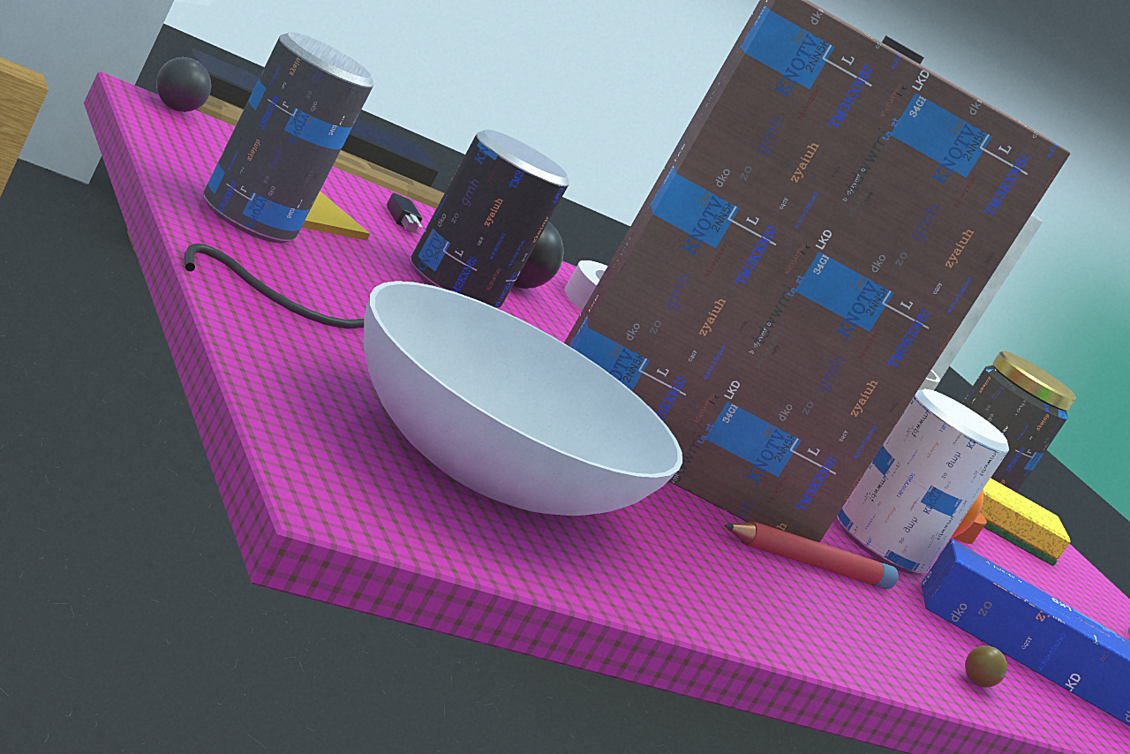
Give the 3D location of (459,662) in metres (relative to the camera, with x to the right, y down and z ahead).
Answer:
(-0.166, 0.449, 2.661)

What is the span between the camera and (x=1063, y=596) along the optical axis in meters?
1.322

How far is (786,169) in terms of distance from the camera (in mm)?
1011

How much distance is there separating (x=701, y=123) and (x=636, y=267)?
0.312 ft

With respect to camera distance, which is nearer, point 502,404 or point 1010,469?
point 502,404

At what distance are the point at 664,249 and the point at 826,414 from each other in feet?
0.485

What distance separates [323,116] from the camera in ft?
3.473

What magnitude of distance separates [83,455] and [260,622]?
426 millimetres

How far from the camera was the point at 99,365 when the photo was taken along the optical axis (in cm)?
295.4

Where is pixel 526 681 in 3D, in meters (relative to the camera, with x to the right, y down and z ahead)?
(-0.062, 0.489, 2.721)

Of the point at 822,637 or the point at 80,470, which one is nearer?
the point at 822,637

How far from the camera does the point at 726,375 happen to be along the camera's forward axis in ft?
3.448

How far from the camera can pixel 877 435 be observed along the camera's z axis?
1.062m

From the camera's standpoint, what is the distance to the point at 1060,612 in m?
1.119

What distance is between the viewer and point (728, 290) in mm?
1034

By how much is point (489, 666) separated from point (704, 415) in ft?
5.619

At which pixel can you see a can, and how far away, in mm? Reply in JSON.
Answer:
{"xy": [288, 138], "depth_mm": 1059}

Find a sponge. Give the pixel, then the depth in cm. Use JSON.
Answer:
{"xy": [1023, 523], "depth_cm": 138.3}

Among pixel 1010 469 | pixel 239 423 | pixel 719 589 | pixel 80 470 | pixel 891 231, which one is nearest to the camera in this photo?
pixel 239 423
